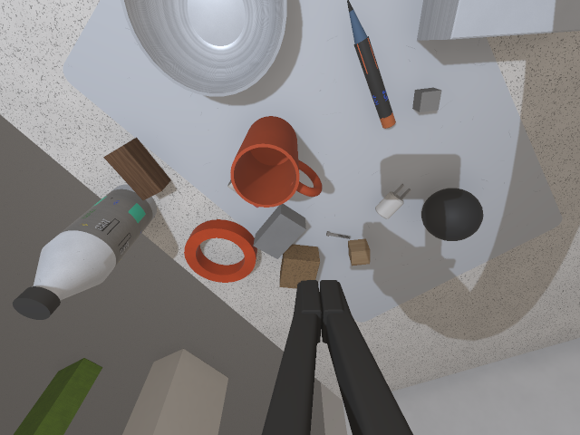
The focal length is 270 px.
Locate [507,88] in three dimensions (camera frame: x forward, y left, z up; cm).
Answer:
(31.1, -25.0, 14.9)

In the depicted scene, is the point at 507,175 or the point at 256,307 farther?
the point at 256,307

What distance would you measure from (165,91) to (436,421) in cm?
82.3

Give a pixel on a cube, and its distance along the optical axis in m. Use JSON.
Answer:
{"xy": [427, 100], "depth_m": 0.299}

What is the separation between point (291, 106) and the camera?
1.059ft

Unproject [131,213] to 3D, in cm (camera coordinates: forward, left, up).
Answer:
(34.5, 20.2, 0.5)

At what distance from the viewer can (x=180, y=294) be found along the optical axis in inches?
63.59

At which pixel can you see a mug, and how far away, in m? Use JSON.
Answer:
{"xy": [269, 166], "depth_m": 0.356}

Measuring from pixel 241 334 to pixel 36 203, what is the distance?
1346mm

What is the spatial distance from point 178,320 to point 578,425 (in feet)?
5.90

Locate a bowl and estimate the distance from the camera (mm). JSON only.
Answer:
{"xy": [208, 40], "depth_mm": 284}

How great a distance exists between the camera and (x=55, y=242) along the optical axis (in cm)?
27.0

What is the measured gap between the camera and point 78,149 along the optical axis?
35.3 centimetres

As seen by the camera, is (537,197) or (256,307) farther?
(256,307)

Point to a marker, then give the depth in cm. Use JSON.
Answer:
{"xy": [371, 71], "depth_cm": 28.8}

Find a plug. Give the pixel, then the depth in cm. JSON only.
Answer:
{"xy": [391, 203], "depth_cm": 37.0}

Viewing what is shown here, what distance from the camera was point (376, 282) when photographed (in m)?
0.48

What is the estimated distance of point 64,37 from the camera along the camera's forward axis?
11.29 inches

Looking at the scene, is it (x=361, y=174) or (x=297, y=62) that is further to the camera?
(x=361, y=174)

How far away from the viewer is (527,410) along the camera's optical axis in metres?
0.54

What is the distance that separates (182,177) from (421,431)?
73.8 centimetres

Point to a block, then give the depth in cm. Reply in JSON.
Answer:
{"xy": [279, 231], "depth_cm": 38.5}

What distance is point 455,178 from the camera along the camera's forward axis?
0.37 meters
